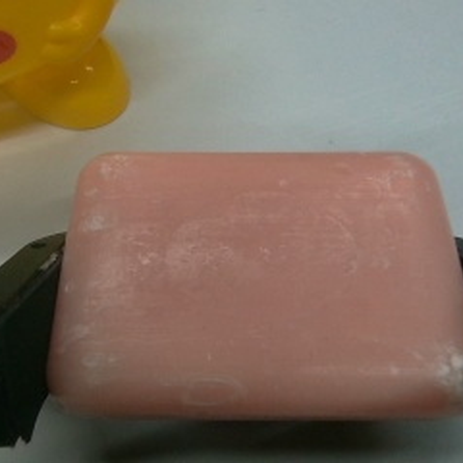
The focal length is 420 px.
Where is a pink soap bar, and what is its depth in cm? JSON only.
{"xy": [263, 301], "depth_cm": 6.9}
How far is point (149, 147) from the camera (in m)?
0.124
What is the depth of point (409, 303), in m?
0.069
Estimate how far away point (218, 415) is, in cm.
6.5
